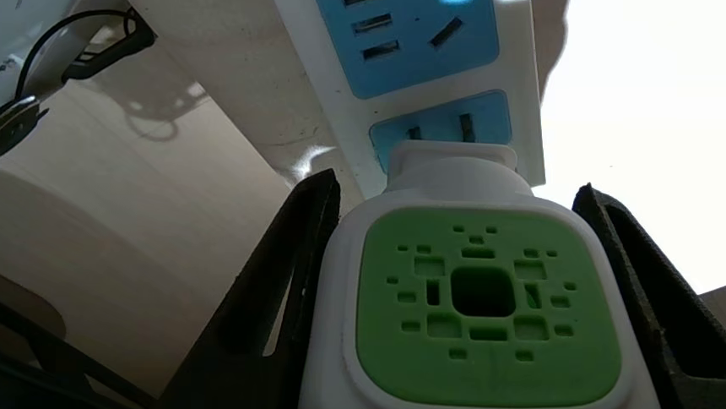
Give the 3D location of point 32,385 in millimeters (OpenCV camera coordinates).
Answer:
(-193, 107, 334)

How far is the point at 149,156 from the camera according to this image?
111.4 cm

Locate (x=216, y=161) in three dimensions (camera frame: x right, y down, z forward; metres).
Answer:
(-0.289, -0.085, 1.127)

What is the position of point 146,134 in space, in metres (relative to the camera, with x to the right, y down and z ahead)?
(-0.406, -0.131, 1.077)

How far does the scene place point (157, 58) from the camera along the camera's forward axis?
3.161ft

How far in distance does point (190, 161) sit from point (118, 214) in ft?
0.75

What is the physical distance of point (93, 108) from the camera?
103.2cm

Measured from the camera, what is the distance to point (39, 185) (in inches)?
45.61

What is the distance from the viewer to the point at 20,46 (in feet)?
2.17

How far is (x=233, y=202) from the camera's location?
1.21m

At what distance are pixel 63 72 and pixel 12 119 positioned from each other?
1.396 feet

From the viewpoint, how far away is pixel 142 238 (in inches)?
50.40

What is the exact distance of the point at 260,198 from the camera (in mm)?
1199

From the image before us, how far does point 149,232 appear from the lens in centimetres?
126.7
